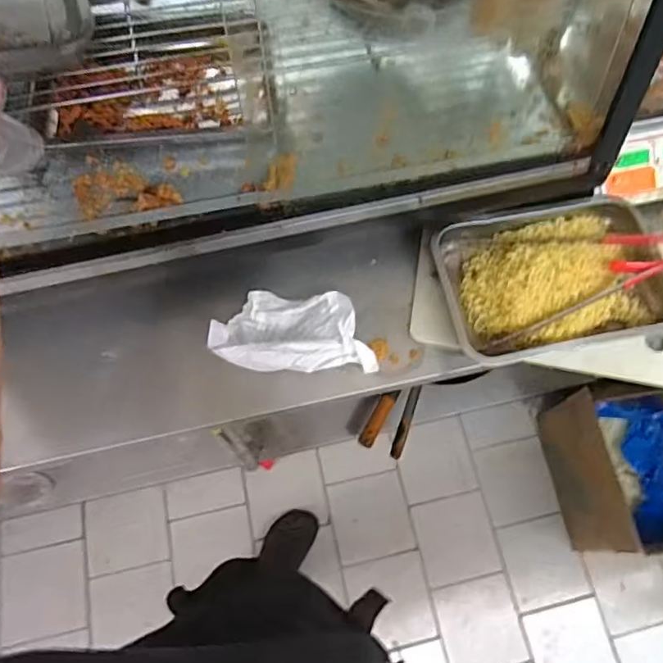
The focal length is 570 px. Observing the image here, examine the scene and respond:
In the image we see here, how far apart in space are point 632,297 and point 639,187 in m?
0.17

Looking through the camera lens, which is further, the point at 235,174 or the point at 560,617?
the point at 560,617

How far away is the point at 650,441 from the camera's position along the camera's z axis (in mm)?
1470

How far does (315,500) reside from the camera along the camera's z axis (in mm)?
1539

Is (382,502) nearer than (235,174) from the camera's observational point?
No

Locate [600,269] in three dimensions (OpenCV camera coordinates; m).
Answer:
(0.374, -0.087, 0.776)

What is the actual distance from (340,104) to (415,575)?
47.66 inches

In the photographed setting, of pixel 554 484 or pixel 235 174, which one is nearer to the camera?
pixel 235 174

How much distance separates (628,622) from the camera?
4.755ft

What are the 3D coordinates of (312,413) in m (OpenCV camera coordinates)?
(-0.048, 0.214, 1.507)

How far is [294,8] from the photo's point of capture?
2.327ft

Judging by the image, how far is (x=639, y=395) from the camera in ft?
4.77

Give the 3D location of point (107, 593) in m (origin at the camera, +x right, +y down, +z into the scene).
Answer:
(-0.563, 0.660, 1.480)

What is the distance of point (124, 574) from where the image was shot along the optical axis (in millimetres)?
1487

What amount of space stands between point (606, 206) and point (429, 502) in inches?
38.33

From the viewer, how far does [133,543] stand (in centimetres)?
150.0

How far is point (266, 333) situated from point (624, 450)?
1205mm

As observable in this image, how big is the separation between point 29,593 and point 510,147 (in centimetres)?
148.9

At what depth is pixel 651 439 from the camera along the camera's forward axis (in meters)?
1.47

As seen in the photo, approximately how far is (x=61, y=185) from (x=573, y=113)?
672 mm

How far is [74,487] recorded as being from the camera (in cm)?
144.6
